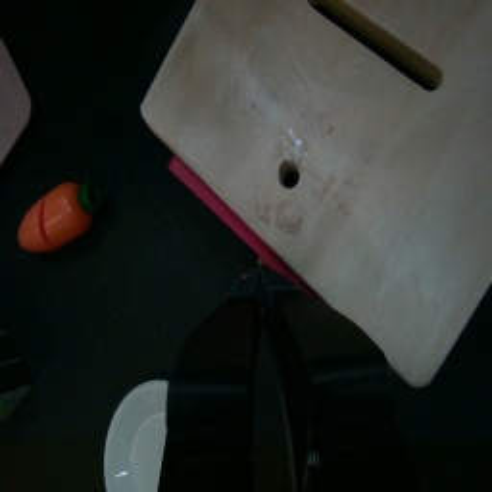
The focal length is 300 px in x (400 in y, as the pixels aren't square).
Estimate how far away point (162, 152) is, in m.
0.264
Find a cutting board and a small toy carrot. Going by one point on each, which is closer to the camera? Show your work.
Cutting board: at (337, 135), depth ≈ 12.1 cm
Small toy carrot: at (58, 218), depth ≈ 24.8 cm
Compare the depths: 12.1 < 24.8
Answer: cutting board
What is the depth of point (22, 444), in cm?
27.0
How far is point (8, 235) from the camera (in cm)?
29.3
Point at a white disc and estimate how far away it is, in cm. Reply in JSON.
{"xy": [137, 435], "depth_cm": 24.3}
